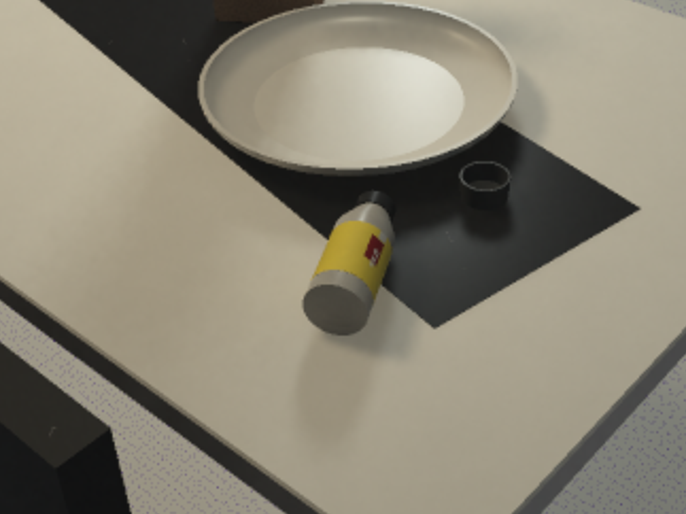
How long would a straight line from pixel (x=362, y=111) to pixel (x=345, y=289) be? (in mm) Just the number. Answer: 277
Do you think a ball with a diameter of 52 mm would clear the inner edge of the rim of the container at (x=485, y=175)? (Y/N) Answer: N.
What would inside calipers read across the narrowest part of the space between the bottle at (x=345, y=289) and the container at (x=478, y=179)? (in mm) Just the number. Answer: 63
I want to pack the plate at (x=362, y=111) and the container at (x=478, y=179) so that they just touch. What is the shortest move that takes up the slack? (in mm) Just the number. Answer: 14
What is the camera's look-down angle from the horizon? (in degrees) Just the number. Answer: 40
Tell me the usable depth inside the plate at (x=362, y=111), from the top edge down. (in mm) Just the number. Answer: 25
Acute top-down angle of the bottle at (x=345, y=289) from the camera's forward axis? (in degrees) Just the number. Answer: 17
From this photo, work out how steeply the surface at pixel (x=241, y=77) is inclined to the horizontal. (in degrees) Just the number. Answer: 21
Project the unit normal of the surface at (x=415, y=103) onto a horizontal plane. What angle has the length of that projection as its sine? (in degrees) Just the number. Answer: 0
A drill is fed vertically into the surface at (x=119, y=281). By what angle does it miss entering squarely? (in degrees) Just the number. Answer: 0
